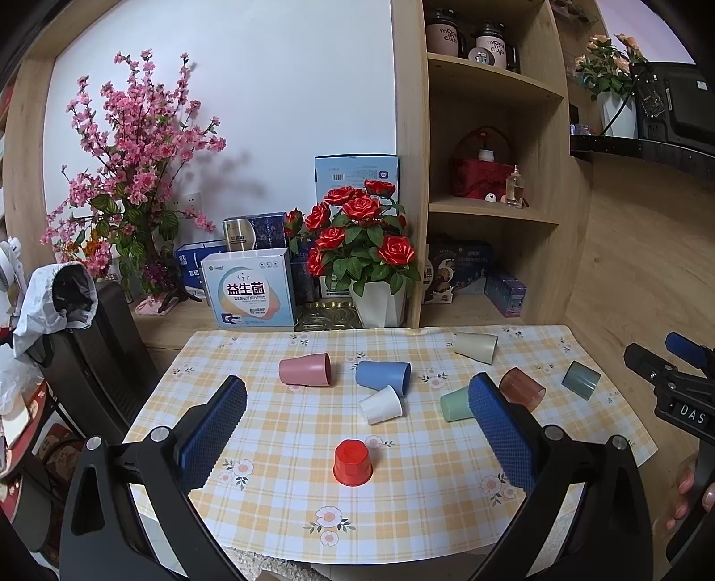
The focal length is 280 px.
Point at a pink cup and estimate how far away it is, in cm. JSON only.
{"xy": [305, 369], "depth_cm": 54.9}
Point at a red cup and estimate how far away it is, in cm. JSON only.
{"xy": [352, 461], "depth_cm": 34.3}
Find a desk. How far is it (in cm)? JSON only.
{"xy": [277, 519], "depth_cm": 30.3}
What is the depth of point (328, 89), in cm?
75.2
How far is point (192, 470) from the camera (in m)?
0.06
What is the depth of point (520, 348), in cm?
66.0
